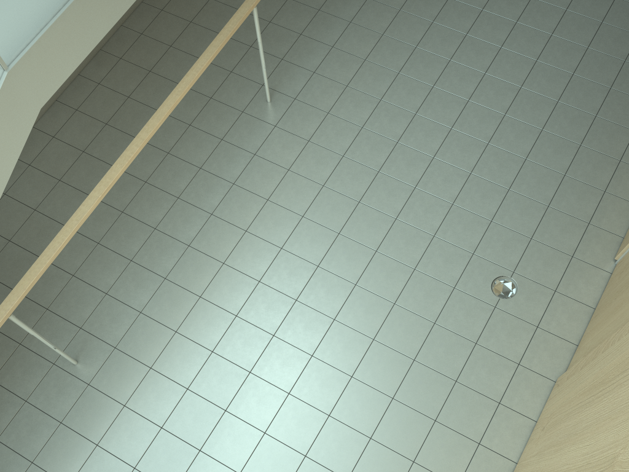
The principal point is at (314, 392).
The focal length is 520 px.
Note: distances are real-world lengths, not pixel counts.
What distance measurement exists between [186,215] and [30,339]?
1.51m

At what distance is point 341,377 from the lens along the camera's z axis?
366 cm

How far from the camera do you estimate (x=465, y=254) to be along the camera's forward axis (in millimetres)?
3902

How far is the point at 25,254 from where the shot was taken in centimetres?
408

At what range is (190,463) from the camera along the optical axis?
353 cm

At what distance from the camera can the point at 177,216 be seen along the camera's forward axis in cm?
412

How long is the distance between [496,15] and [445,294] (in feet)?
9.11

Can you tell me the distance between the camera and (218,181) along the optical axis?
4.20m

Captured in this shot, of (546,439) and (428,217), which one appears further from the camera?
(428,217)

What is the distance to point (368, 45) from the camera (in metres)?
4.55

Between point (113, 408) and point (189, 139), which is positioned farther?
point (189, 139)

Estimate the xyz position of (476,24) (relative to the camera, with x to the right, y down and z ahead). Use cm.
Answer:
(141, -321, 456)

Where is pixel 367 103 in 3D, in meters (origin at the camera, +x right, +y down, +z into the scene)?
(0.44, -2.41, 4.36)

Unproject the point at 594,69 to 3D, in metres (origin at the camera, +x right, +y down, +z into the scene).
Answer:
(2.34, -2.70, 4.36)

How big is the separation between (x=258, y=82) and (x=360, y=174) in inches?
51.3

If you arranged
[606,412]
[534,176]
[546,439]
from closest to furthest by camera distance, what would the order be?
[606,412] < [546,439] < [534,176]

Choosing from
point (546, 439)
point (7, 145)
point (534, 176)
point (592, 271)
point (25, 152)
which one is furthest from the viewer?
point (25, 152)

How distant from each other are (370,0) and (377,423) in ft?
12.8

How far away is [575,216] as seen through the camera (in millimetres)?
3957

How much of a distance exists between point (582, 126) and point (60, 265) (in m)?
4.28

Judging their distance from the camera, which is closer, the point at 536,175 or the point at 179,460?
the point at 179,460

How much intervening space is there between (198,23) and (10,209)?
2387mm

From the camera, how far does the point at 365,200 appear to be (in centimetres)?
408
